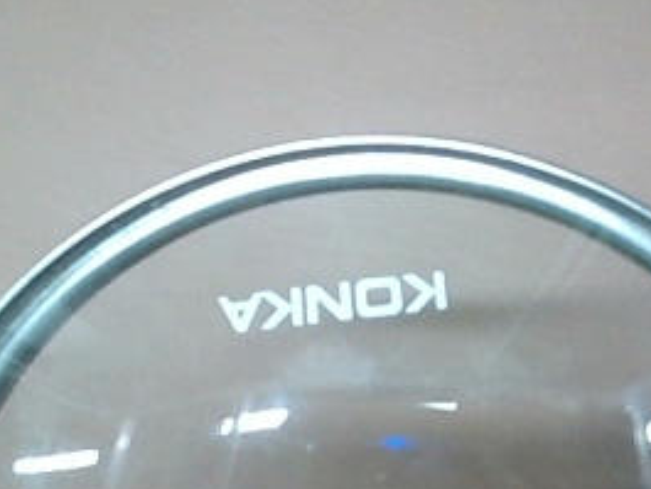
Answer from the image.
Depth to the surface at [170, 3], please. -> 33.8 centimeters
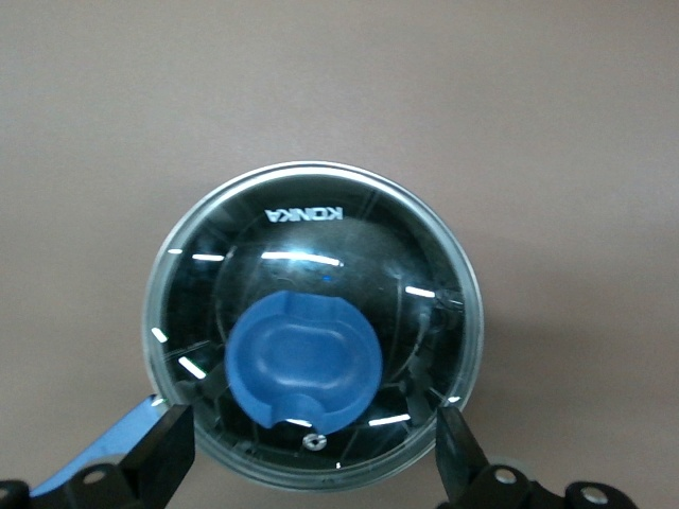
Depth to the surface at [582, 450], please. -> 29.9 centimeters
